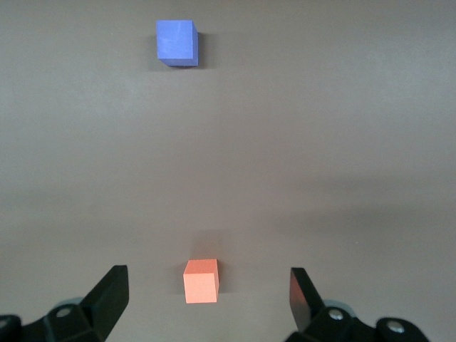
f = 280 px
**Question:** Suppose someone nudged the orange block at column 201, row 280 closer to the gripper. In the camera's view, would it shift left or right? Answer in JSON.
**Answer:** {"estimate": "right"}

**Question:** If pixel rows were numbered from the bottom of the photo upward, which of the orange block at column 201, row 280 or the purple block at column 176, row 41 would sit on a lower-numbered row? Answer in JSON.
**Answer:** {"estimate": "the orange block"}

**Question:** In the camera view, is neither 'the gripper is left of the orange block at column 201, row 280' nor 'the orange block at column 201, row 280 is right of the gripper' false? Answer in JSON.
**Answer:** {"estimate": "no"}

